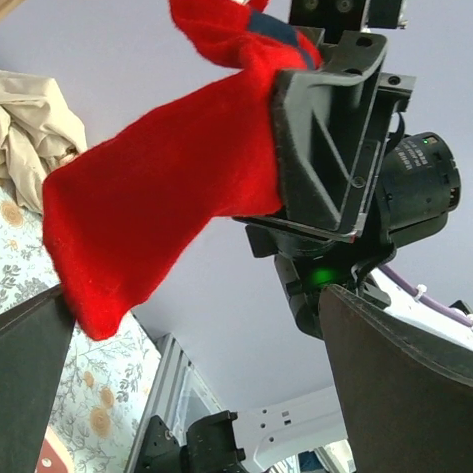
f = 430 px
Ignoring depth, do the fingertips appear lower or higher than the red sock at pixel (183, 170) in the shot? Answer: Lower
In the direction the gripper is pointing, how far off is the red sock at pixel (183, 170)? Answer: Around 0.5 inches
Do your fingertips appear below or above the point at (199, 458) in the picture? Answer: Above
